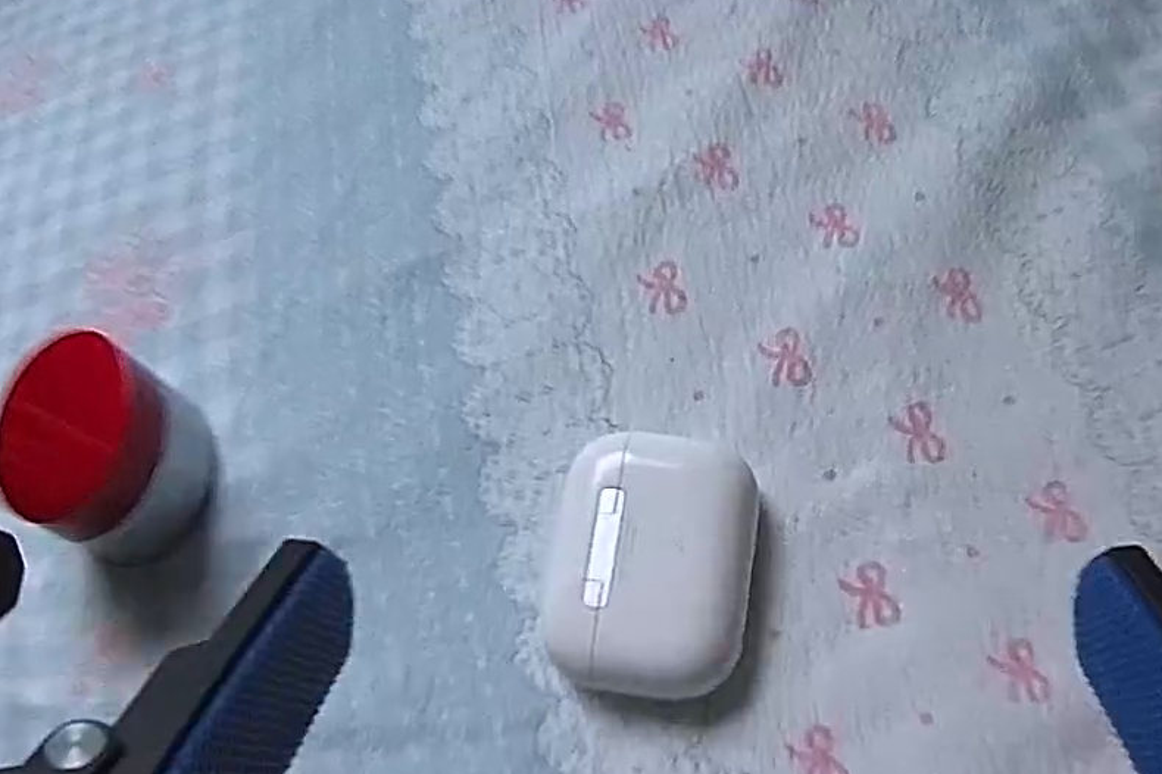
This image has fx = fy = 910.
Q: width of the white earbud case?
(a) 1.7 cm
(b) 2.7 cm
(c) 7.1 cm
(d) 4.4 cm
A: d
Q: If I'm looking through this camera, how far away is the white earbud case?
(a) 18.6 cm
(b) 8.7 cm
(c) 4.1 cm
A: a
